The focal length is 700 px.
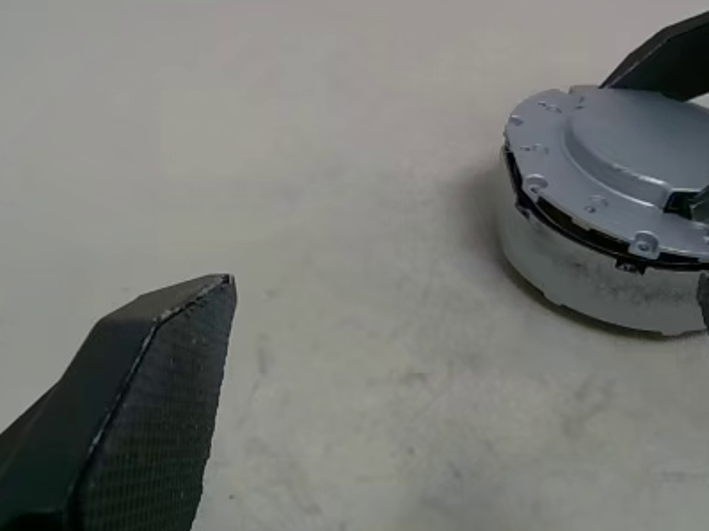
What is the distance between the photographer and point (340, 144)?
27.0 cm

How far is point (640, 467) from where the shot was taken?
0.170 metres

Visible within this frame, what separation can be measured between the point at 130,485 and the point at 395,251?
0.163 meters

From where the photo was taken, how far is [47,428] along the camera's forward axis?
0.065 metres

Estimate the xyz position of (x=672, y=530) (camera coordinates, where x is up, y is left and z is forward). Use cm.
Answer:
(-6.0, -7.2, 15.8)

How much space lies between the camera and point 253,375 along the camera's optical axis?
0.187 meters

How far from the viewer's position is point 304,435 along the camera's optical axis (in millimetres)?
174

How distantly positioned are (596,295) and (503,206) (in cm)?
3.9

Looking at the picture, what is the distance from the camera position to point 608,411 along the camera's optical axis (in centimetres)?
18.2

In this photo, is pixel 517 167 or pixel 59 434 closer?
pixel 59 434

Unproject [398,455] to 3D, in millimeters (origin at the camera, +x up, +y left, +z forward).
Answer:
(-46, -11, 171)

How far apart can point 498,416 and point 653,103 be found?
108 millimetres

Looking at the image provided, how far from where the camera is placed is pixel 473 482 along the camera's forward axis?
16.6cm

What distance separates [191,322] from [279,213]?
153mm

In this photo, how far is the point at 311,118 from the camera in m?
0.284

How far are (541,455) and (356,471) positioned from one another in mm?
45

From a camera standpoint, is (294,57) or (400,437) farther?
(294,57)

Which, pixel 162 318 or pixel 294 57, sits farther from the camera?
pixel 294 57

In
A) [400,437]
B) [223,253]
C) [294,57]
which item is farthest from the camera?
[294,57]

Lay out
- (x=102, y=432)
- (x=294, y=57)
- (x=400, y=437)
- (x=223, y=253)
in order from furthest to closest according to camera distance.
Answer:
(x=294, y=57) → (x=223, y=253) → (x=400, y=437) → (x=102, y=432)

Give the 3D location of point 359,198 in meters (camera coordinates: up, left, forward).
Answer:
(0.024, -0.002, 0.246)

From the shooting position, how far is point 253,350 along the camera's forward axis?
0.636 ft

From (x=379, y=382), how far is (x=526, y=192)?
0.065 m
